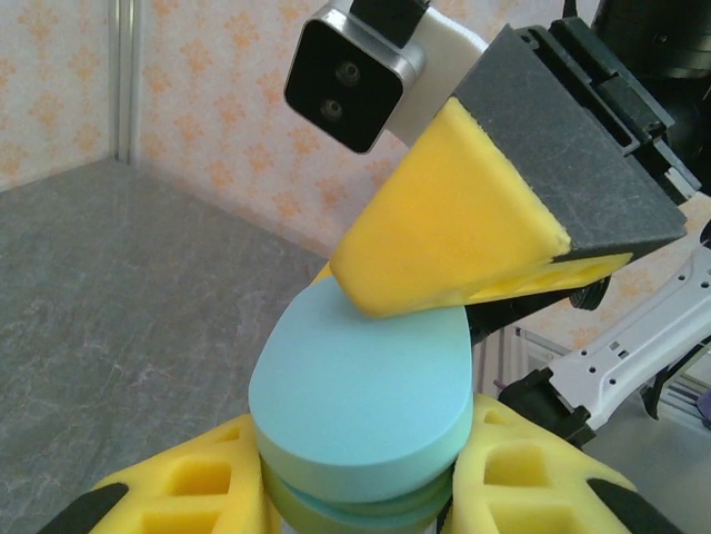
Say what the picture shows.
Yellow gripper fingers hold a rounded light blue object while another gripper with yellow fingers and a camera touches its top, with a grey surface and a patterned wall behind.
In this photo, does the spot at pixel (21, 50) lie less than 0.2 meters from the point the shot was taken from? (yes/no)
No.
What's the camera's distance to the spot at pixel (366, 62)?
0.149 meters from the camera.
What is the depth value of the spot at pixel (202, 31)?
Somewhere near 0.692 meters.
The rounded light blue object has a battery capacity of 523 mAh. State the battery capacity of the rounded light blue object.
523 mAh
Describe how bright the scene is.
Bright and evenly lit
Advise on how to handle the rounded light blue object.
Grip it gently but securely by its sides so it doesn't slip.
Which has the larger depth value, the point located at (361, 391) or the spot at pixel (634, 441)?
I'd go with the spot at pixel (634, 441).
